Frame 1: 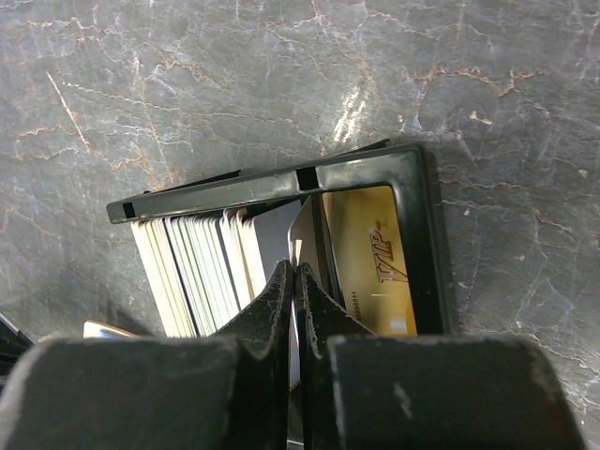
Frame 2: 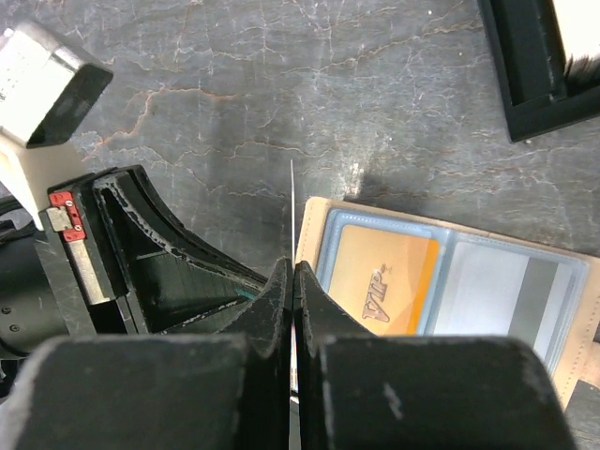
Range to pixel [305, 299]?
4.0 inches
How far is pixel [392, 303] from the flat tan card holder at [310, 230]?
2.5 inches
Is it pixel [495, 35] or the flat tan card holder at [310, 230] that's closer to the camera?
pixel [495, 35]
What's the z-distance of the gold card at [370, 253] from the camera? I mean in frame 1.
7.4 inches
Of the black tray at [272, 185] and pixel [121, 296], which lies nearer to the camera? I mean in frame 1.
the black tray at [272, 185]
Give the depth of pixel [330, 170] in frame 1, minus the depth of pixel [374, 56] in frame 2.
-4.1 inches
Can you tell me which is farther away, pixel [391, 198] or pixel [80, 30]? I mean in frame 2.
pixel [80, 30]
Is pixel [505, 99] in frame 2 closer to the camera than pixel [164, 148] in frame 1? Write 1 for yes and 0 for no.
1
